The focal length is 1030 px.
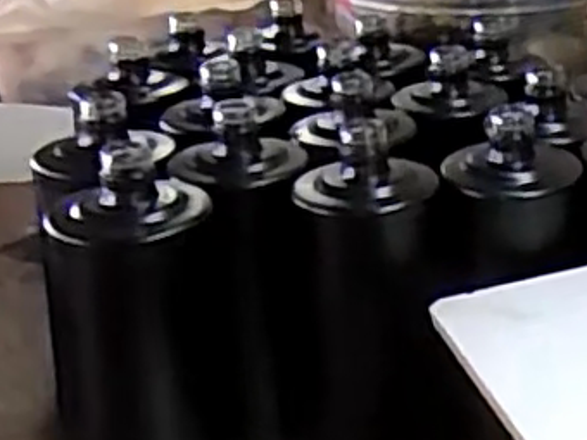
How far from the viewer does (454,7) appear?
84.2cm

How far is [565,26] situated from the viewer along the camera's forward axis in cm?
85.4

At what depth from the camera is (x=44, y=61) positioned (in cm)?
114.7

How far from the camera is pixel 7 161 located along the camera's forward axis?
1093 mm

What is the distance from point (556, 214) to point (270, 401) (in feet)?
0.685

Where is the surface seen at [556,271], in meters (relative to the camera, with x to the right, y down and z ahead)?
(0.137, 0.028, 0.531)

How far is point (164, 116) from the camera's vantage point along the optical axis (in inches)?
27.40

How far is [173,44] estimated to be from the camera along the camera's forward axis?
81.7cm

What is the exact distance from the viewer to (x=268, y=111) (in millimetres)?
693

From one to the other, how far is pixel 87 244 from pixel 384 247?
146 mm

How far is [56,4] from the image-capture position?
109.5cm

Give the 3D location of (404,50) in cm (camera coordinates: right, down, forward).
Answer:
(8.5, -13.0, 78.6)

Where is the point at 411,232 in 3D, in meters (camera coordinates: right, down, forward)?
(0.061, 0.006, 0.537)

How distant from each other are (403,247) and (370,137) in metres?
0.061

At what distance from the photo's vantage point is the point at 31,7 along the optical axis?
1100mm
